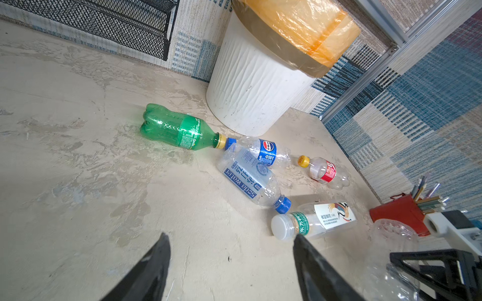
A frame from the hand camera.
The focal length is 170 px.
Position of the green bottle w.r.t. the fingertips, camera axes x right, y down, z forward, in inches. (-3.8, -3.1, 8.1)
